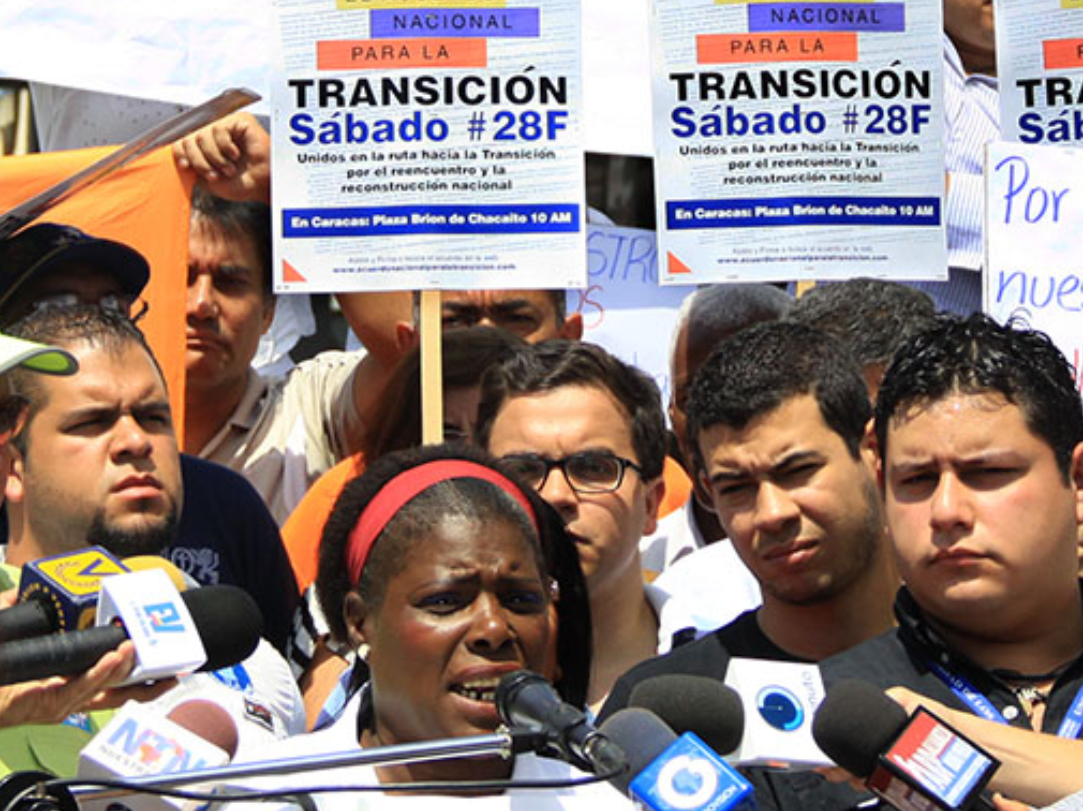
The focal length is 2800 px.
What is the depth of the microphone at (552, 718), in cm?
306.4
